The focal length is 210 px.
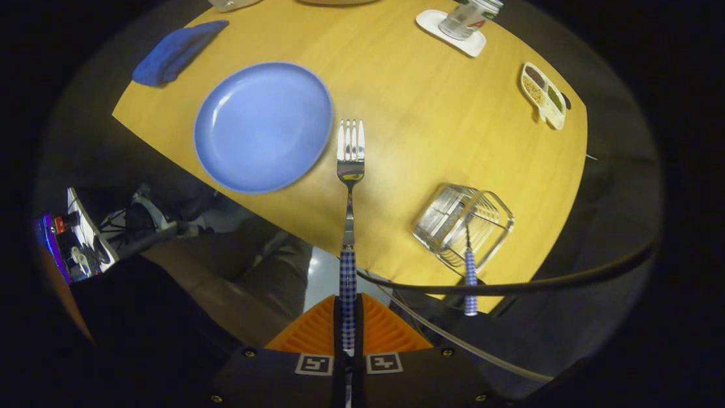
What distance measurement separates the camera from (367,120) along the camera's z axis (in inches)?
10.65

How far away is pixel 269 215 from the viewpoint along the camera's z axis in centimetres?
28.8

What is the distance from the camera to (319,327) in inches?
3.57

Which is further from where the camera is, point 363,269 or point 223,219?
point 223,219

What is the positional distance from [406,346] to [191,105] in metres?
0.431

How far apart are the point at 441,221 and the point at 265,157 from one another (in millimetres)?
263

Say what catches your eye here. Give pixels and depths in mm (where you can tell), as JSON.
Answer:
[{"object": "dark cable", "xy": [535, 286]}, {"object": "folded blue cloth", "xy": [178, 52]}, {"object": "blue plate", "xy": [263, 127], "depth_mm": 253}, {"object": "wire cutlery holder", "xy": [464, 224]}, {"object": "spoon", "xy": [470, 278], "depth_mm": 211}, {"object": "small divided dish", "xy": [542, 95]}]

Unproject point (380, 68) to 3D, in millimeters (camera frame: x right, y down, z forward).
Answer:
(30, -229, 256)

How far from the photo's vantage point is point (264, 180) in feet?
0.860

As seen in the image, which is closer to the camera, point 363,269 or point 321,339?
point 321,339

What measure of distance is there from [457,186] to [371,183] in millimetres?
121

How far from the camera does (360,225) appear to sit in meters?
0.296

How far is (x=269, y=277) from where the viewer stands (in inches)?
16.36

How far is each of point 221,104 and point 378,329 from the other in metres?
0.347

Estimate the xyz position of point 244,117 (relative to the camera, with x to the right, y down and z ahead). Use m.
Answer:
(-0.163, -0.143, 0.245)

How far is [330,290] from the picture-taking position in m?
1.098

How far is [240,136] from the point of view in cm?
25.0

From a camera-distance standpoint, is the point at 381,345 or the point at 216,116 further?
the point at 216,116
